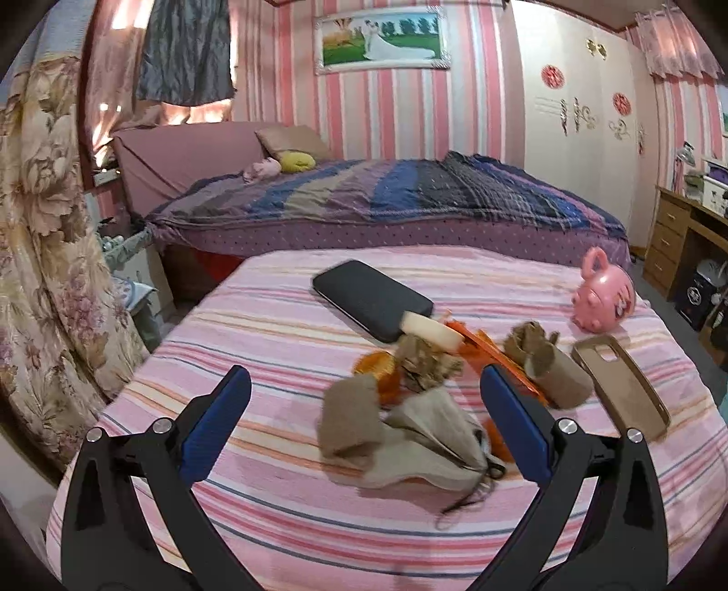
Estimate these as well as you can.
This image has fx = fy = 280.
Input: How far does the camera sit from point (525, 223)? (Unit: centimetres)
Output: 75.2 centimetres
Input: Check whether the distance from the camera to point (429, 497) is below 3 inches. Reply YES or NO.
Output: NO
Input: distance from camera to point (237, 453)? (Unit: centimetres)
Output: 17.2 centimetres
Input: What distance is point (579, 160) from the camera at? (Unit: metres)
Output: 1.597 metres
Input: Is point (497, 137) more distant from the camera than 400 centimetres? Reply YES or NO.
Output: NO
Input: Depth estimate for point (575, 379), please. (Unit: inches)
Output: 6.5 inches
